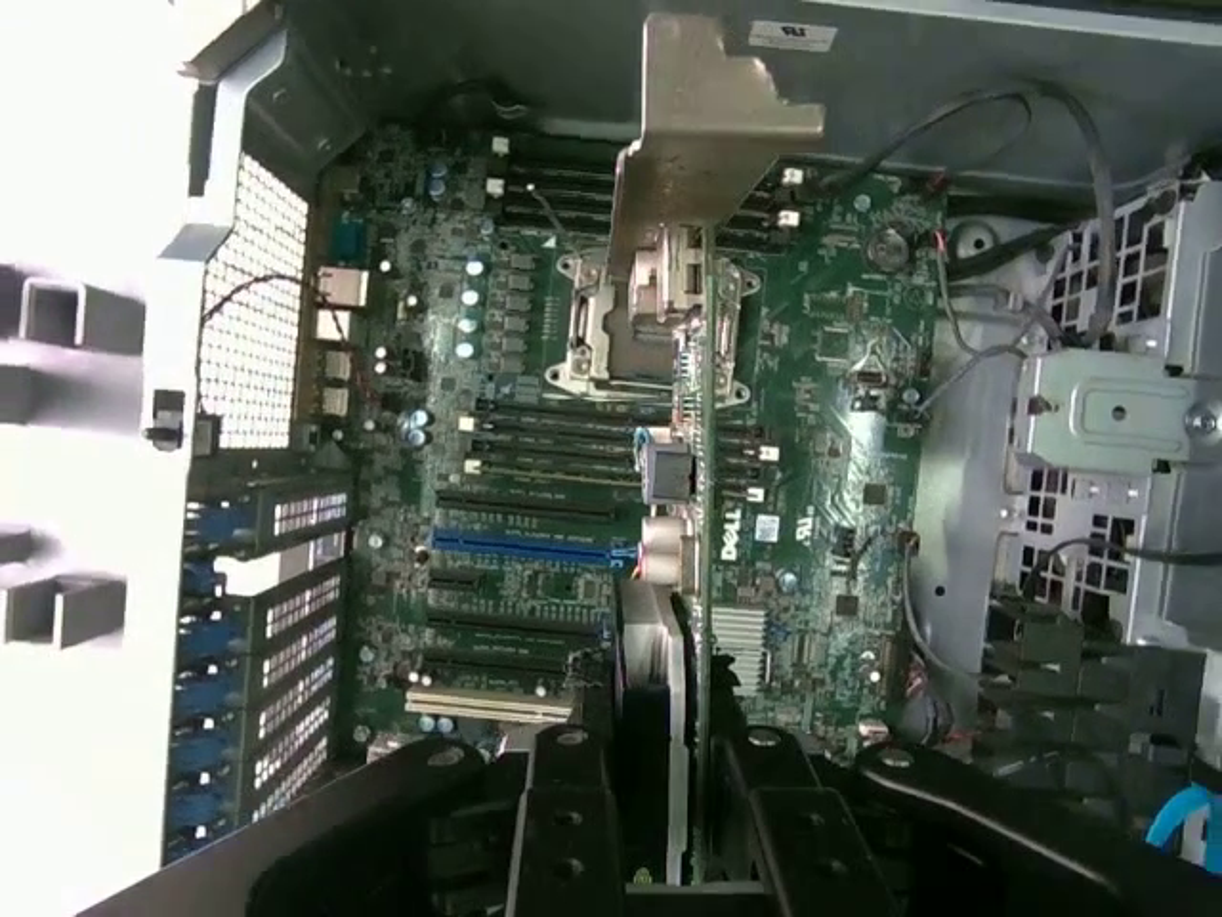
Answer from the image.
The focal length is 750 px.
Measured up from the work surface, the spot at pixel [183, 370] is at 0.165 m.
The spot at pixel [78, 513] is 0.000 m above the work surface.
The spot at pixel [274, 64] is 0.151 m above the work surface.
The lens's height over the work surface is 0.398 m.
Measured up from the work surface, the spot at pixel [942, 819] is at 0.307 m.
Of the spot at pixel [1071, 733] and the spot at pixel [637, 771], the spot at pixel [637, 771] is higher.
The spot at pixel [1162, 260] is 0.078 m above the work surface.
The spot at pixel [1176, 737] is 0.092 m above the work surface.
